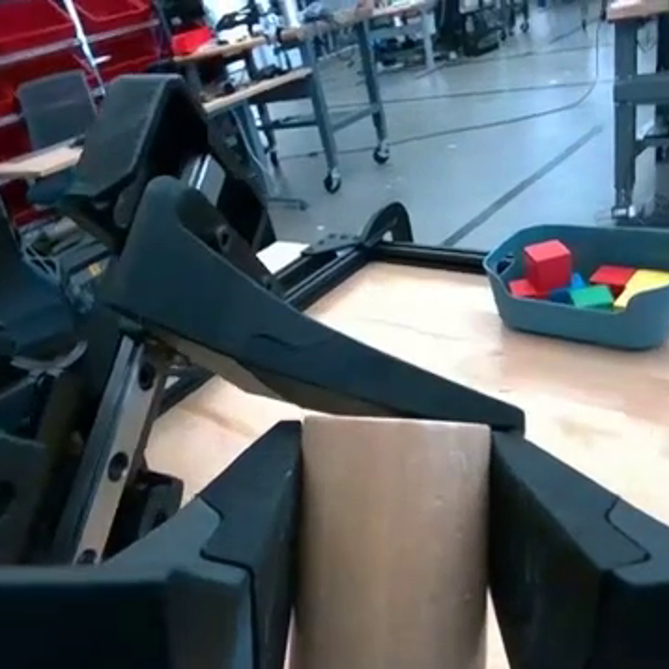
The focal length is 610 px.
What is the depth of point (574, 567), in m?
0.067
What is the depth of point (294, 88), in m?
3.650
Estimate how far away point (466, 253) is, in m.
0.643
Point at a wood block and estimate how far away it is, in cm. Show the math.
Location: (395, 473)
Endpoints: (300, 543), (485, 550)
Size in pixels = √((485 - 300)² + (550 - 543)²) = 185 px
True size ≈ 2.6 cm
Depth = focal length × true size / size in pixels = 610 × 2.6 / 185 = 8.6 cm
